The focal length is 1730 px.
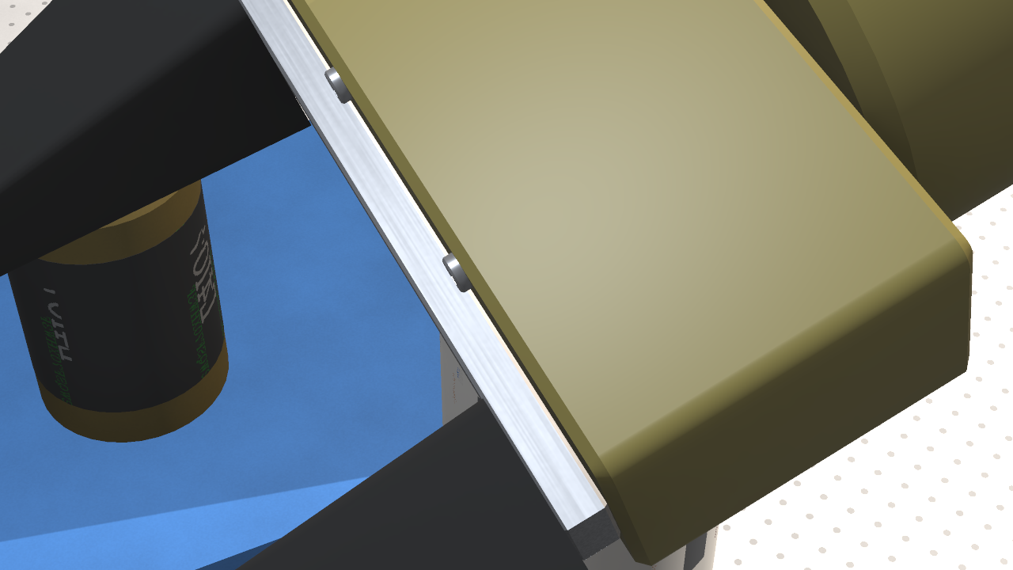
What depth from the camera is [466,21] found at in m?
0.222

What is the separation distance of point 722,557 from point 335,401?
0.140 metres

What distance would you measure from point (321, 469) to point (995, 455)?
22.5 centimetres

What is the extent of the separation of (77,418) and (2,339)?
58 millimetres

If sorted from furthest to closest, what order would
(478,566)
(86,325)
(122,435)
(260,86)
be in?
(122,435), (86,325), (260,86), (478,566)

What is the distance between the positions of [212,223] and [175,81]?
1.381 feet

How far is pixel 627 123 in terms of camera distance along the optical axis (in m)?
0.210

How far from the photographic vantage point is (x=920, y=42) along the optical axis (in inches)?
7.84

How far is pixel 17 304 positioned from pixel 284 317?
3.94 inches

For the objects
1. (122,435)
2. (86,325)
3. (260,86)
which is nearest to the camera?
(260,86)

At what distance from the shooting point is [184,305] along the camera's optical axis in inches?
21.58

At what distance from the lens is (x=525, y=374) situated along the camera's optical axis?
209 mm

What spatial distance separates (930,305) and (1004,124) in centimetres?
2.8

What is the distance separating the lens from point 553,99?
214 mm

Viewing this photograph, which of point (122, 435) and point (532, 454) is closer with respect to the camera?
point (532, 454)

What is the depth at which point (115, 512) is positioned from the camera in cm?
55.3

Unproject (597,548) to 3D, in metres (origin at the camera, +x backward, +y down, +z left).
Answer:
(-0.208, 0.032, -0.011)

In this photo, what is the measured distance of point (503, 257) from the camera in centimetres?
20.5

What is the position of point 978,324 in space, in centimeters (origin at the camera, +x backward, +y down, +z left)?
(-62.6, 1.4, -17.1)

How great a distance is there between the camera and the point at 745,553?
0.552 m

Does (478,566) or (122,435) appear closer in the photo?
(478,566)

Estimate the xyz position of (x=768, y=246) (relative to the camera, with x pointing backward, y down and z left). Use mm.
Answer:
(-198, -4, -30)
